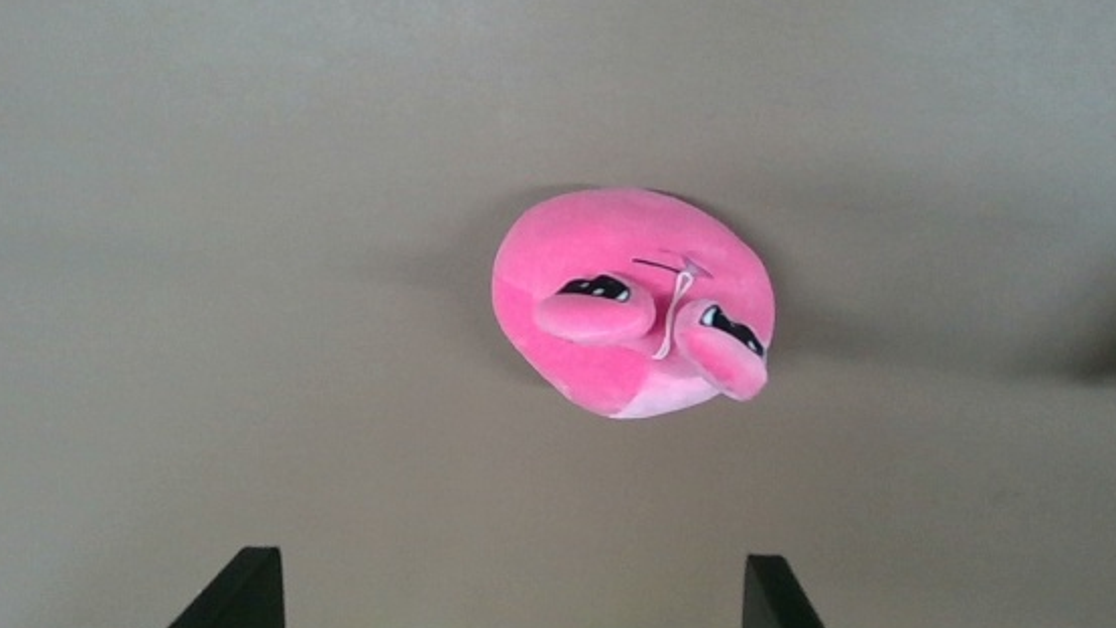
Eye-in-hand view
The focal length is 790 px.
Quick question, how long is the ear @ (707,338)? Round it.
Approximately 6 centimetres.
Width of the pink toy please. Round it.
Approximately 18 centimetres.
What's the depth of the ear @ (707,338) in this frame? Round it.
Approximately 41 centimetres.
